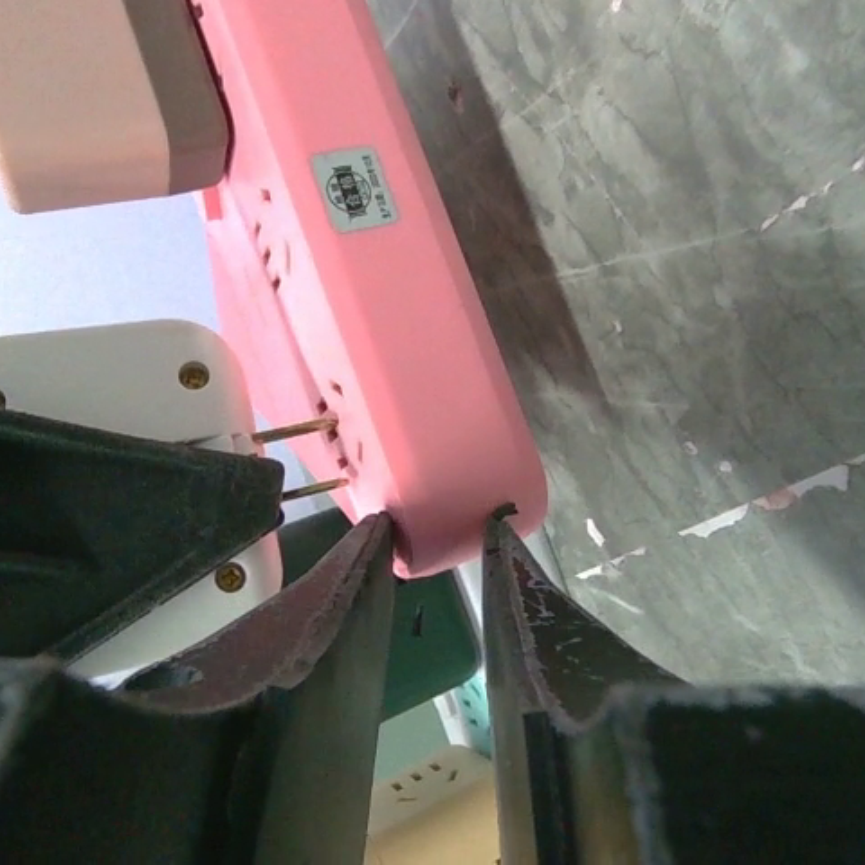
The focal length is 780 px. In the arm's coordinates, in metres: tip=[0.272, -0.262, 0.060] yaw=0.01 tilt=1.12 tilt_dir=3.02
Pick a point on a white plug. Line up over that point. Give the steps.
White plug: pixel (139, 379)
Spot straight below the gripper: (438, 528)
Gap right in the picture ≈ -0.041 m
Gap up in the picture ≈ 0.021 m
Picture right, in the arm's axes = (cos(yaw), sin(yaw)) = (cos(0.01), sin(0.01)) = (1.000, 0.010)
Picture up, in the arm's axes = (-sin(yaw), cos(yaw)) = (-0.010, 1.000)
Move = gap right · picture right + gap up · picture up = -0.041 · (1.000, 0.010) + 0.021 · (-0.010, 1.000) = (-0.041, 0.021) m
Target = tip + move = (0.272, -0.262) + (-0.041, 0.021) = (0.231, -0.241) m
Length of the move = √((-0.041)² + 0.021²) = 0.046 m
Lined up before moving (within 0.02 m)? 0.046 ≥ 0.02, so no
